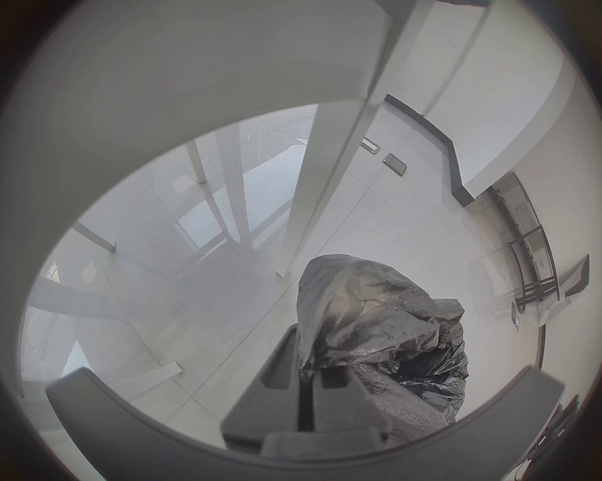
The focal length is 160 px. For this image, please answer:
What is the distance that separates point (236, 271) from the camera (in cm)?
34.7

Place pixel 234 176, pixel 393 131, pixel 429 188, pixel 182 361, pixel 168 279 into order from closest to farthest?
pixel 182 361
pixel 168 279
pixel 234 176
pixel 429 188
pixel 393 131

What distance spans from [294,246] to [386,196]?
1.720 ft

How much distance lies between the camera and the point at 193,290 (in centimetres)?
30.7

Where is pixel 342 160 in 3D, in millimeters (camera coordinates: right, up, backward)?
(25, 50, -92)

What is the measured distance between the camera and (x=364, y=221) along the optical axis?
1.600 ft

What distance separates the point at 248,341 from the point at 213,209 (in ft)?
1.09

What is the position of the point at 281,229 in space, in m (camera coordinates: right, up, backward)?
(-0.050, 0.032, -0.414)

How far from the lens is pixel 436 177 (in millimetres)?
791

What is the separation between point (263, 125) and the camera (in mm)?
598

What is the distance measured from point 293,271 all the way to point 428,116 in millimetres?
2273

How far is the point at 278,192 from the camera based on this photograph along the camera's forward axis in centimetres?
46.1

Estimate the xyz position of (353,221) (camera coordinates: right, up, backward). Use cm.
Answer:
(15.9, 5.9, -47.7)

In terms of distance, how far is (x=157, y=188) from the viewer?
378mm

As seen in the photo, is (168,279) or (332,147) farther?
(168,279)

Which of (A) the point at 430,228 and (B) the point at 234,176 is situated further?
(A) the point at 430,228

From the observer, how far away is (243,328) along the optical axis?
0.991ft

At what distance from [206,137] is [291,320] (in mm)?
685

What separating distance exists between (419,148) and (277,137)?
105.4 cm

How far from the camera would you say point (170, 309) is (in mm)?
277

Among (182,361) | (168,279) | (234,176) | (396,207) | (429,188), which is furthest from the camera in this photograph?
(429,188)

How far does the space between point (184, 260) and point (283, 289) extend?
0.24 metres
